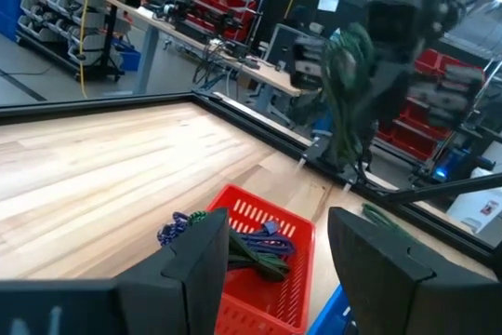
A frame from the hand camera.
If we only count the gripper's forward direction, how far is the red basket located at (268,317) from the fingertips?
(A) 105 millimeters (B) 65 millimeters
(B) 65 millimeters
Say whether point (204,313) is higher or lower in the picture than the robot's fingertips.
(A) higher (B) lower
(B) lower
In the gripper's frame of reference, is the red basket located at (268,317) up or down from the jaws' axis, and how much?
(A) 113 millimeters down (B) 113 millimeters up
(A) 113 millimeters down
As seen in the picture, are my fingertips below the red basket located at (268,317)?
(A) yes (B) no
(B) no
